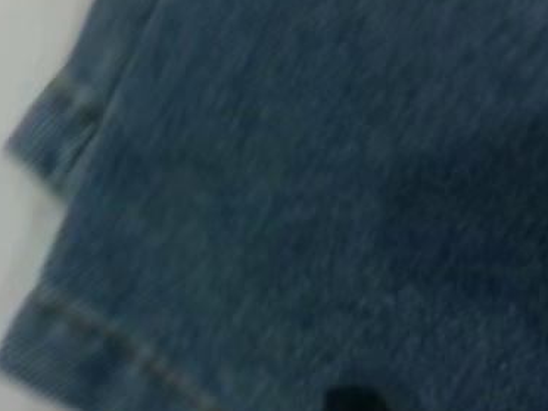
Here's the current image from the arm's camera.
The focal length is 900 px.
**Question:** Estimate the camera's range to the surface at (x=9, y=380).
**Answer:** about 162 millimetres

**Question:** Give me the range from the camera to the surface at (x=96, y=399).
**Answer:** about 155 millimetres

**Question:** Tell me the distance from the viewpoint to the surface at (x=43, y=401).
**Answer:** about 160 millimetres

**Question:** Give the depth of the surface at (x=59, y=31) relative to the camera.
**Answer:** about 165 millimetres

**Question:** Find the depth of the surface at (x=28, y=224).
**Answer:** about 164 millimetres

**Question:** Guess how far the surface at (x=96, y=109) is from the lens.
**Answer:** about 160 millimetres

